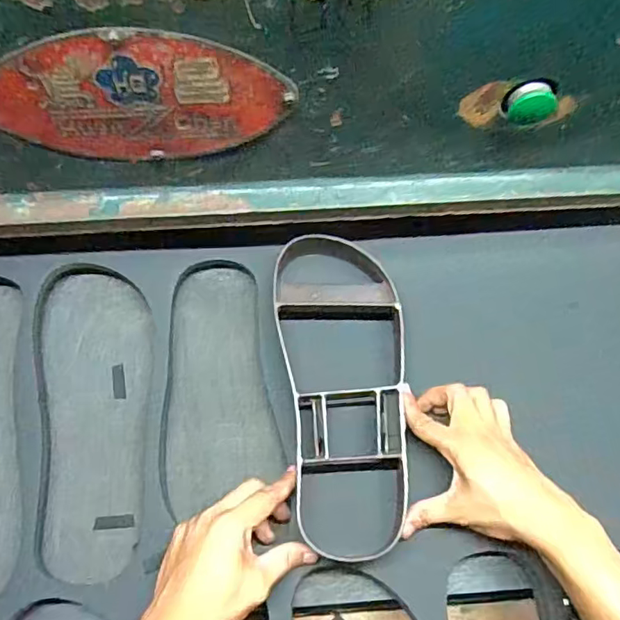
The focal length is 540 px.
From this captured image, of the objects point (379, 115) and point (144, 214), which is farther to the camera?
point (144, 214)

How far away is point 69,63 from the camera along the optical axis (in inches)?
14.79

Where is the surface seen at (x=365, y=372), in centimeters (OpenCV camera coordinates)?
(5.7, 6.4, 55.1)

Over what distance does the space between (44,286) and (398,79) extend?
15.73 inches

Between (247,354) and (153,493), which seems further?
(247,354)

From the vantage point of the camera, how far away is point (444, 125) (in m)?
0.462

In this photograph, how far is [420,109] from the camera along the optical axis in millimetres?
446

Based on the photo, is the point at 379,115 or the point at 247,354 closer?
the point at 379,115

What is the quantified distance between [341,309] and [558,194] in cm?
23.9

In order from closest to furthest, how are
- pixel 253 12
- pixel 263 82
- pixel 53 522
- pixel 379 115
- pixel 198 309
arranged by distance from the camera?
pixel 253 12, pixel 263 82, pixel 379 115, pixel 53 522, pixel 198 309

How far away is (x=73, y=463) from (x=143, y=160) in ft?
0.959

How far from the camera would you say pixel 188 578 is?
0.413 m

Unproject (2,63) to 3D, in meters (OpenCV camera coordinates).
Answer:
(-0.209, -0.168, 0.369)

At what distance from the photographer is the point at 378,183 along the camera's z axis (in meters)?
0.516

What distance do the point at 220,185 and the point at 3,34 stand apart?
20.5cm

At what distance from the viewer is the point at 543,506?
43.2cm

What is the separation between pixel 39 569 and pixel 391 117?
485 mm

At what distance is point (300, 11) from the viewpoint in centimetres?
35.5

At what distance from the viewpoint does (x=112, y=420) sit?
0.531 meters

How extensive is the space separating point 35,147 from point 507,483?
47.9cm

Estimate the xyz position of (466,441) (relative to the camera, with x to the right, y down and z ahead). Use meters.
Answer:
(0.133, 0.112, 0.464)

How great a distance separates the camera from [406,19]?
366mm

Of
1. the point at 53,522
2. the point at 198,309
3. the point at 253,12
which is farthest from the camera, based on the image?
the point at 198,309
